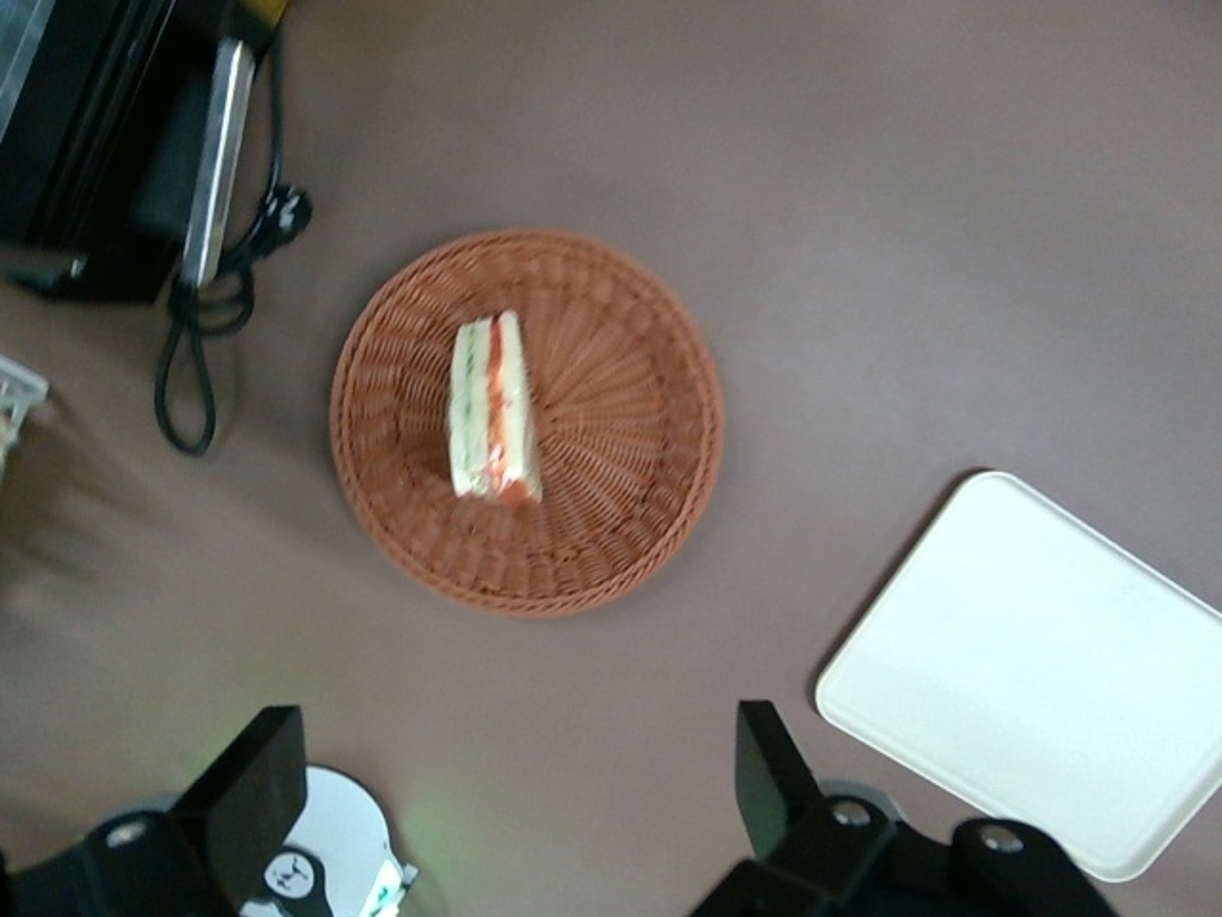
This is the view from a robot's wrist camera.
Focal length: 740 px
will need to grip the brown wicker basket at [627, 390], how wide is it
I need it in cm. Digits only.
29.3
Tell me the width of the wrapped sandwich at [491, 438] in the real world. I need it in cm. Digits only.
5.6
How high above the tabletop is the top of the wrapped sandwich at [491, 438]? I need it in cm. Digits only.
12.6
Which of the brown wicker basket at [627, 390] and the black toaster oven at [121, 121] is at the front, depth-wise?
black toaster oven
